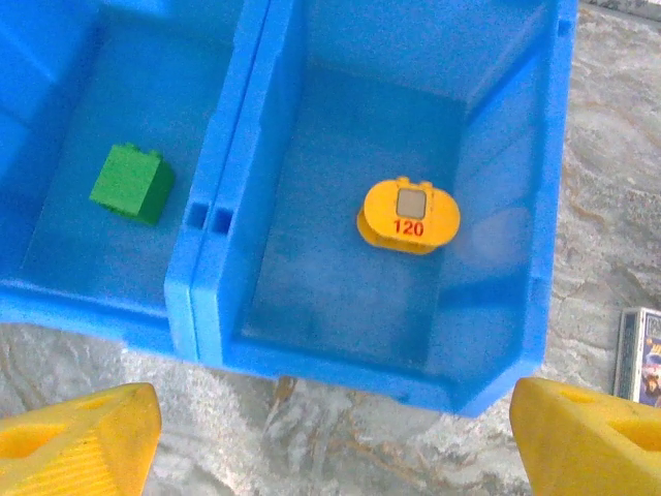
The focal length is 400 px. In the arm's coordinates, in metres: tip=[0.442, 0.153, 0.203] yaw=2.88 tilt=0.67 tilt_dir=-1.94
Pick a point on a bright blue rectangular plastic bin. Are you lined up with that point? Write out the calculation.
Bright blue rectangular plastic bin: pixel (221, 155)
Going straight down, the gripper lands at: (315, 368)
Gap right in the picture ≈ -0.041 m
Gap up in the picture ≈ 0.092 m
Picture right, in the arm's axes = (cos(yaw), sin(yaw)) = (cos(2.88), sin(2.88)) = (-0.966, 0.259)
Picture up, in the arm's axes = (-sin(yaw), cos(yaw)) = (-0.259, -0.966)
Move = gap right * picture right + gap up * picture up = -0.041 * (-0.966, 0.259) + 0.092 * (-0.259, -0.966) = (0.016, -0.099) m
Goal = tip + move = (0.442, 0.153) + (0.016, -0.099) = (0.458, 0.054) m
Length of the move = sqrt(0.016^2 + (-0.099)^2) = 0.100 m
Lined up (within 0.02 m)? 0.100 >= 0.02, so no
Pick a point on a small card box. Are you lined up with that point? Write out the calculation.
Small card box: pixel (643, 355)
Going straight down, the gripper lands at: (315, 368)
Gap right in the picture ≈ 0.226 m
Gap up in the picture ≈ -0.001 m
Picture right, in the arm's axes = (cos(yaw), sin(yaw)) = (cos(2.88), sin(2.88)) = (-0.966, 0.259)
Picture up, in the arm's axes = (-sin(yaw), cos(yaw)) = (-0.259, -0.966)
Move = gap right * picture right + gap up * picture up = 0.226 * (-0.966, 0.259) + (-0.001) * (-0.259, -0.966) = (-0.218, 0.060) m
Goal = tip + move = (0.442, 0.153) + (-0.218, 0.060) = (0.224, 0.213) m
Length of the move = sqrt((-0.218)^2 + 0.060^2) = 0.226 m
Lined up (within 0.02 m)? 0.226 >= 0.02, so no
